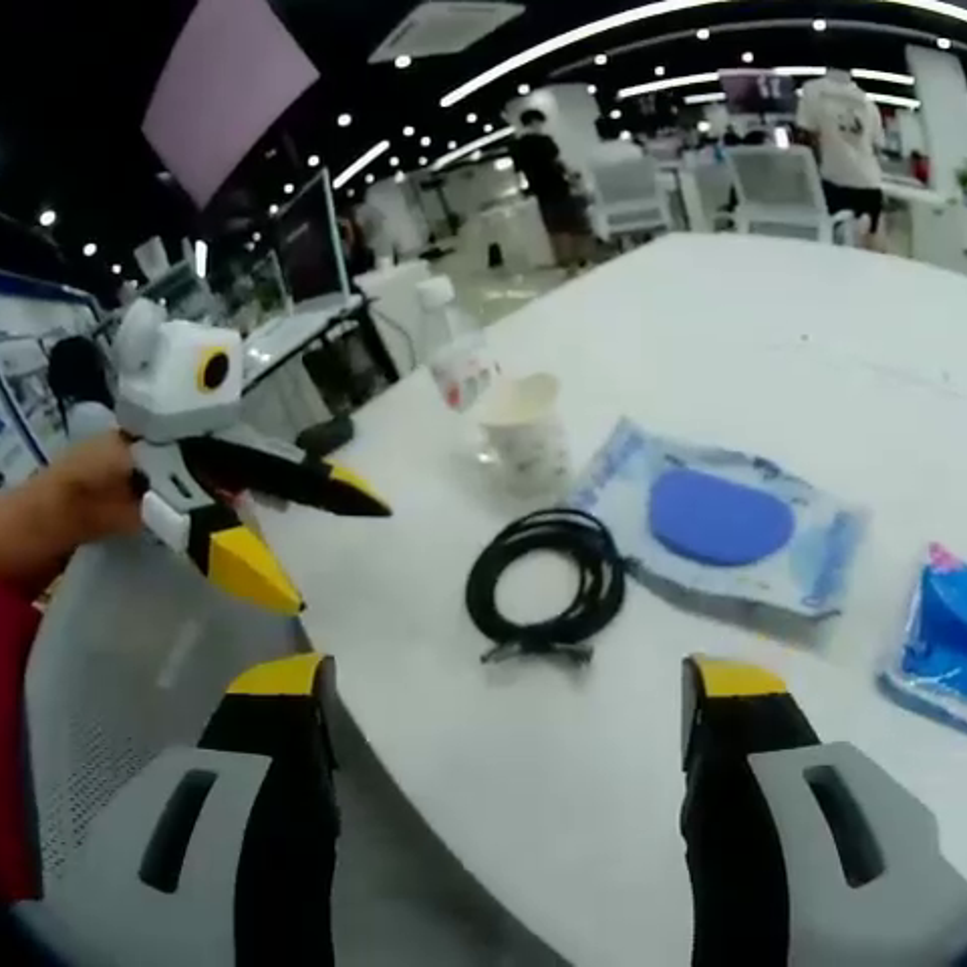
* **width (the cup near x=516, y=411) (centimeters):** 5.5
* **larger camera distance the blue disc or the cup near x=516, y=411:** cup
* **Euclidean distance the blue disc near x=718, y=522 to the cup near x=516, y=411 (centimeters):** 16.6
